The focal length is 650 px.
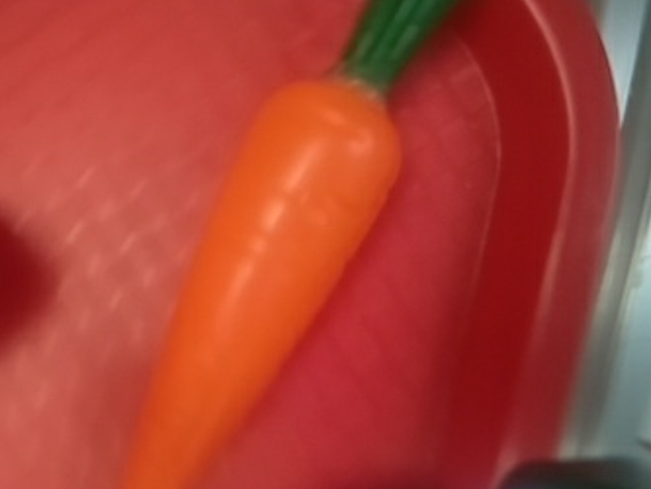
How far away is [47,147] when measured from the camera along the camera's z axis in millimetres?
130

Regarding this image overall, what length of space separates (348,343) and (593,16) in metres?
0.076

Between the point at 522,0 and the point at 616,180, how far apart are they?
0.037 meters

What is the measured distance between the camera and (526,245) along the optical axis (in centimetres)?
12.8

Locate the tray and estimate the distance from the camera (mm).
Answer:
[544,243], 124 mm

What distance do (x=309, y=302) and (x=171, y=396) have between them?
1.22 inches

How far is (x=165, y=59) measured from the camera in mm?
134

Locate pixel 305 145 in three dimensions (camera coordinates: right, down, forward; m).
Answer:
(-0.003, -0.017, 0.114)

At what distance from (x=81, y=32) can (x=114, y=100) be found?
0.016 metres

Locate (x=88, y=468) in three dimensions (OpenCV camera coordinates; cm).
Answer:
(-4.9, 4.6, 12.5)

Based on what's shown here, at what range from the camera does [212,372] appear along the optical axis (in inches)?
4.46

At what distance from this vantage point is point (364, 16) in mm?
128

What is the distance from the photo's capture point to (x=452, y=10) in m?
0.137

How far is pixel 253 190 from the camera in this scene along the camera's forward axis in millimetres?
115

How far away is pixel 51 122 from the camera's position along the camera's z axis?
0.130 metres
